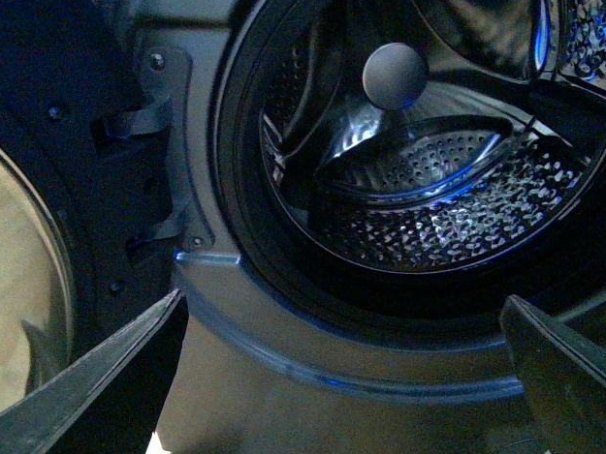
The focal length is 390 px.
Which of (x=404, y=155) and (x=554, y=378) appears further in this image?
(x=404, y=155)

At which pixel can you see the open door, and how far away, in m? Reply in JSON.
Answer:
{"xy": [53, 190], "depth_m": 0.210}

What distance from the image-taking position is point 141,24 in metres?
0.248

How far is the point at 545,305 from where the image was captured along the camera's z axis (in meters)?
0.370

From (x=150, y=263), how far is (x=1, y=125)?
138 mm

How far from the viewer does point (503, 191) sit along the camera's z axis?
24.28 inches

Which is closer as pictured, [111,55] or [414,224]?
[111,55]

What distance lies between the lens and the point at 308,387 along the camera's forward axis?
0.420 meters

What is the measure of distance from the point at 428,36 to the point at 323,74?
18.7cm

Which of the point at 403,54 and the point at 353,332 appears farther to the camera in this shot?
the point at 403,54

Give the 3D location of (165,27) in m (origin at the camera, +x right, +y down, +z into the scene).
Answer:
(-0.089, -0.129, 0.250)

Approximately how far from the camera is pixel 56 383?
0.066 meters

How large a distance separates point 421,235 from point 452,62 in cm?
32.1

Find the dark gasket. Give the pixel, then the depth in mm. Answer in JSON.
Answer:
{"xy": [239, 210], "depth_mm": 325}

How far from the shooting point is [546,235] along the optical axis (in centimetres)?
41.3

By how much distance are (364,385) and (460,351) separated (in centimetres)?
10.6

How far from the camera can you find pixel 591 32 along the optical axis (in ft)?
1.628

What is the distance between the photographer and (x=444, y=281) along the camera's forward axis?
1.455 feet

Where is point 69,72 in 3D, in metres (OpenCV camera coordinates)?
(-0.123, -0.082, 0.205)
